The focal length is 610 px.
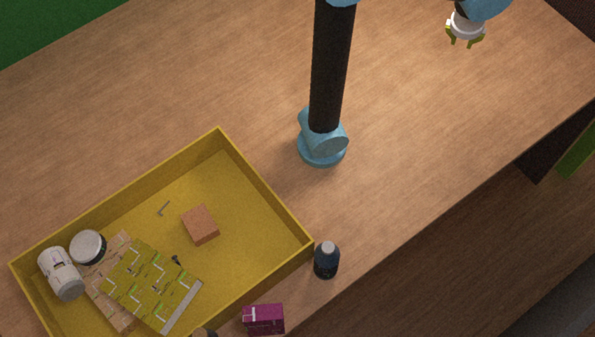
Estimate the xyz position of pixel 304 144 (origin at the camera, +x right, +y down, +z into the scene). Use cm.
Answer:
(2.0, -6.4, 165.1)

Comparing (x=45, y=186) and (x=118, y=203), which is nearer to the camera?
(x=118, y=203)

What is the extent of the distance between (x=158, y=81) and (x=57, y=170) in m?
0.379

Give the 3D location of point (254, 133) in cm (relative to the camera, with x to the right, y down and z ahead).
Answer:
(-12.1, -9.9, 170.7)

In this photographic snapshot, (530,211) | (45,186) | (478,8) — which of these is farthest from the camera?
(530,211)

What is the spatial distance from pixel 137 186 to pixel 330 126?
1.662 feet

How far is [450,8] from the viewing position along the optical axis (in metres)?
1.894

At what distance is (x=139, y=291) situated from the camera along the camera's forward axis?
1387 millimetres

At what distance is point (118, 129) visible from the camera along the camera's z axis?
171.5cm

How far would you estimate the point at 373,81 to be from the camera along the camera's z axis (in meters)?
1.779

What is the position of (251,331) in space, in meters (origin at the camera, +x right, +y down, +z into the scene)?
(-0.106, 0.376, 1.408)

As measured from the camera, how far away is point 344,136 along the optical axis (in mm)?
1546

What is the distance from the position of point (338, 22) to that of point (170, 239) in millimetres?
738

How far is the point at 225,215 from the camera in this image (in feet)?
5.242

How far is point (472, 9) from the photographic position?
121.6 cm

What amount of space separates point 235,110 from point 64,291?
0.668m

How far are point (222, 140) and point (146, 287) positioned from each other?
444 mm

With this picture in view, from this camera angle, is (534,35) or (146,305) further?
(534,35)

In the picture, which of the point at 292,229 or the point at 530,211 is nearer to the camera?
the point at 292,229

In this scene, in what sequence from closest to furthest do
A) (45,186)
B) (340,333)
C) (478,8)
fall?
(478,8) → (45,186) → (340,333)

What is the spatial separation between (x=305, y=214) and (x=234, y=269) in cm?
23.3

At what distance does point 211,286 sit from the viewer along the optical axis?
1517mm

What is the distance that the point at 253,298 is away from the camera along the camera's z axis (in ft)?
4.849
